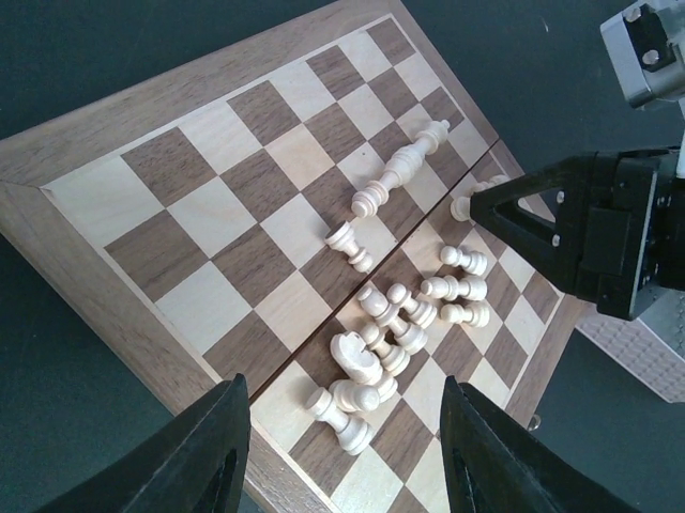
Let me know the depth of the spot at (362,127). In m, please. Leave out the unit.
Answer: 0.26
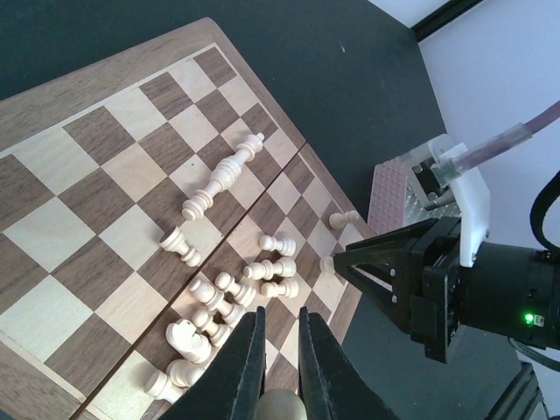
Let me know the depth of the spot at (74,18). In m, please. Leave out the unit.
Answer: 0.25
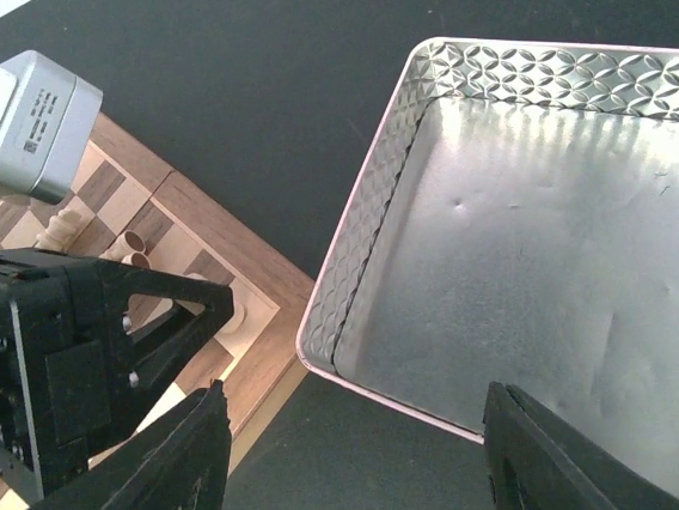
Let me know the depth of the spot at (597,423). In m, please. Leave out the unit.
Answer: 0.19
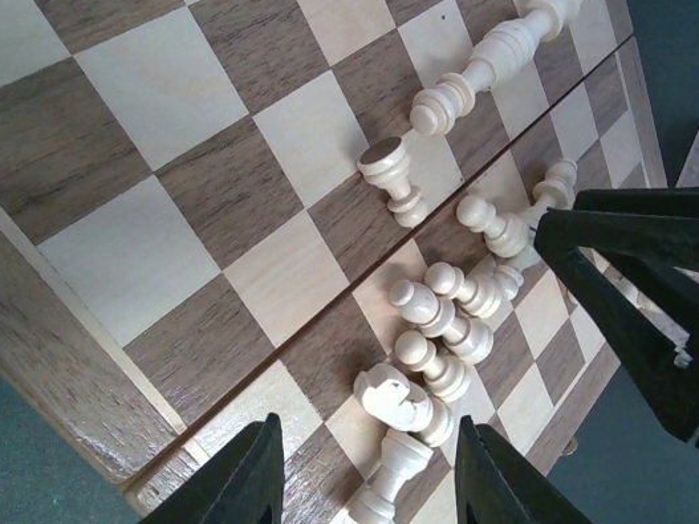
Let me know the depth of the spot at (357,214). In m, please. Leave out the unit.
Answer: 0.16
